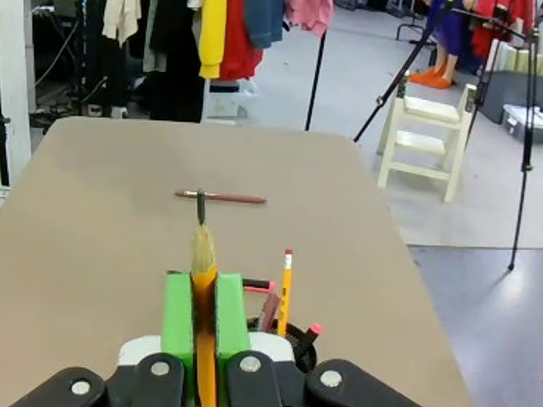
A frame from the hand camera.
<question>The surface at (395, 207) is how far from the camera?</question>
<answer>approximately 9.1 feet</answer>
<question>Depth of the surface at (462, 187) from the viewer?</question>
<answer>approximately 10.1 feet</answer>
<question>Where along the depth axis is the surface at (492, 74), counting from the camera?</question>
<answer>approximately 13.0 feet</answer>
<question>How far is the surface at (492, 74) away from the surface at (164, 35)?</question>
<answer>approximately 9.9 feet</answer>
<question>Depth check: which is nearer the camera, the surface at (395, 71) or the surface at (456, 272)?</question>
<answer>the surface at (456, 272)</answer>
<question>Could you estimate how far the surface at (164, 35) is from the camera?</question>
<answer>approximately 6.3 feet</answer>
